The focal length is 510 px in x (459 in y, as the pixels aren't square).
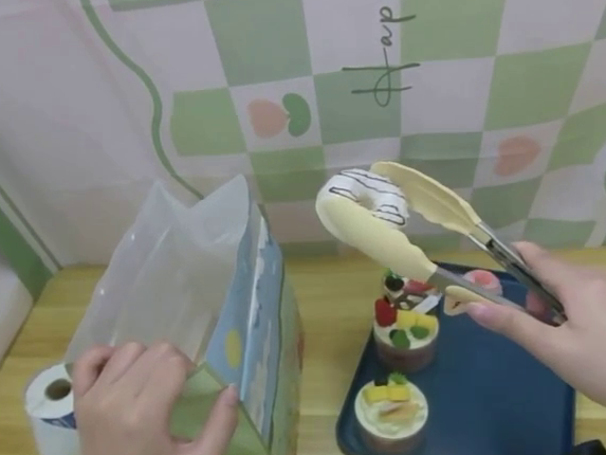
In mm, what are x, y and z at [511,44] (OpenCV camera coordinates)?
(185, -178, 472)

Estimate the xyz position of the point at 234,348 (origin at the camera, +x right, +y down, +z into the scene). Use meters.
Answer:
(-0.046, 0.090, 0.331)

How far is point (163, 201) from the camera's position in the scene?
46.1 cm

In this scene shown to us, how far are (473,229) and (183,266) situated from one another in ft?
0.979

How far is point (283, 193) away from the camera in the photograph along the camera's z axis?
62.8 centimetres

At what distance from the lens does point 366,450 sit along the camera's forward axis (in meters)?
0.486

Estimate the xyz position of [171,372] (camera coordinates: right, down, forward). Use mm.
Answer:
(-75, 91, 277)

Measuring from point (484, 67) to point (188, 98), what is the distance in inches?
11.31

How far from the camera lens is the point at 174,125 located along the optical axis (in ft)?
1.831

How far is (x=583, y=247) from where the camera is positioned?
0.667 m

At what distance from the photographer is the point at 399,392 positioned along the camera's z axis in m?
0.457

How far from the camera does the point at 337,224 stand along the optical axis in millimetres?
357

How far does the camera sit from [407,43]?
48.2 centimetres

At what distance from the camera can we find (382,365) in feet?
1.843
